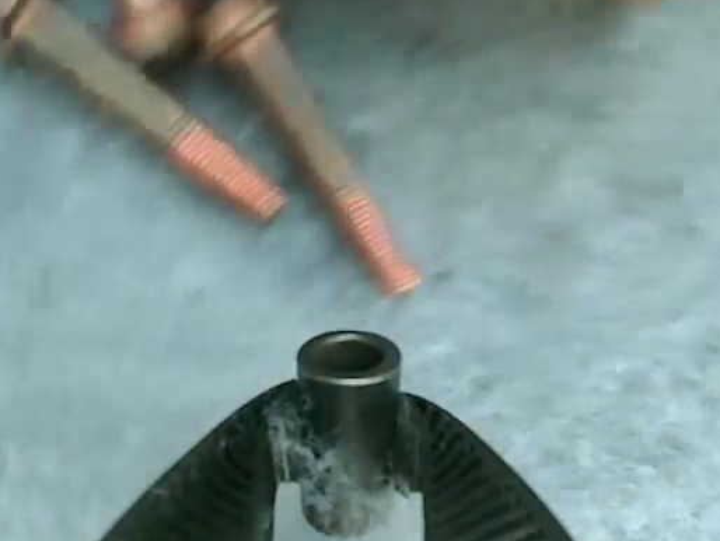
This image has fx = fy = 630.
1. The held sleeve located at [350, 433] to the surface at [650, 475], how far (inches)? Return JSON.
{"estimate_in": 3.9}
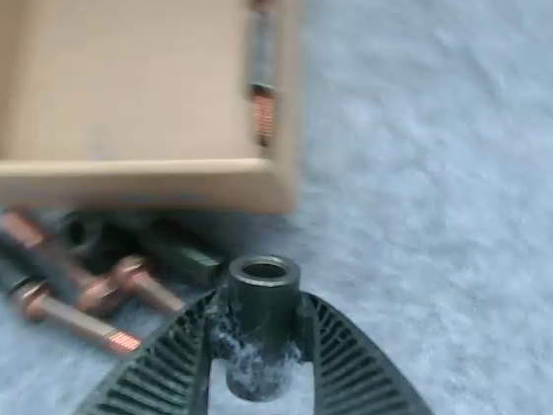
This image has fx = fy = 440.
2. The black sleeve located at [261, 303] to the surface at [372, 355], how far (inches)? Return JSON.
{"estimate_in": 1.1}
